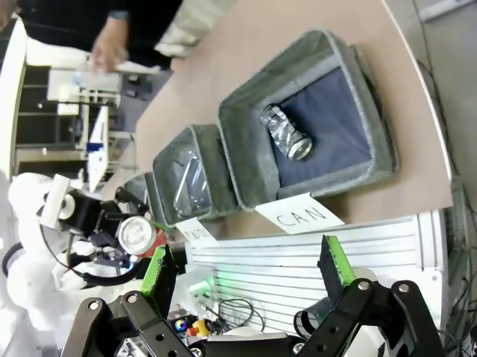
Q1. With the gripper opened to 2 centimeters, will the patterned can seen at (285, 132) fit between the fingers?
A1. No.

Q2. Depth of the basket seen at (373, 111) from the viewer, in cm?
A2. About 31.6 centimeters.

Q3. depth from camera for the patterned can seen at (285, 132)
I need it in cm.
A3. About 46.4 centimeters.

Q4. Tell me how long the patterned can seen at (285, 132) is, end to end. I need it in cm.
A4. About 11.6 centimeters.

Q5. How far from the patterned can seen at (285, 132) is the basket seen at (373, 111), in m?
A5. About 0.174 meters.

